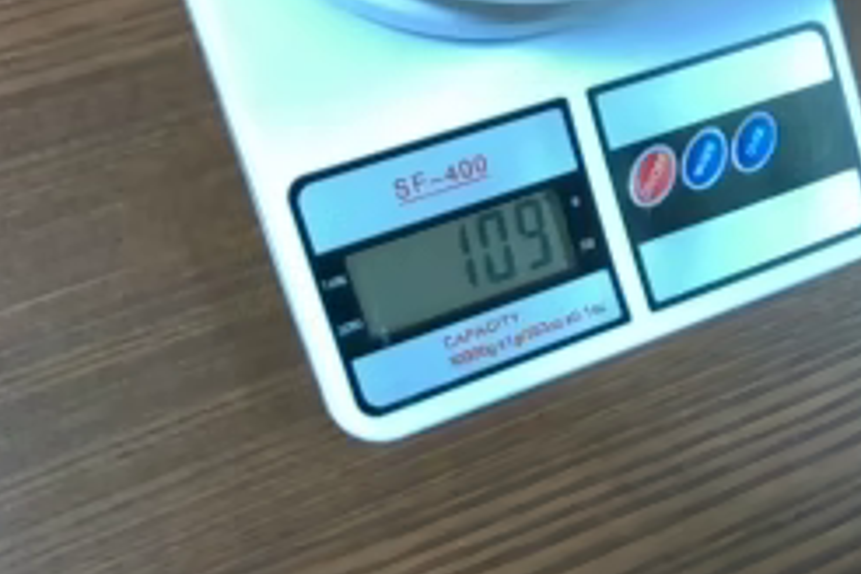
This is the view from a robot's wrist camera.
- Length of the display, in centimeters? Tell me briefly.
- The span of the display along its longest direction is 5.0cm.
- Could you tell me whether the display would fit into a gap 0.8cm wide?
- No
- Report the depth value at the scale. [centimeters] Tell me briefly.
- The scale lies at roughly 26.4cm from the camera.
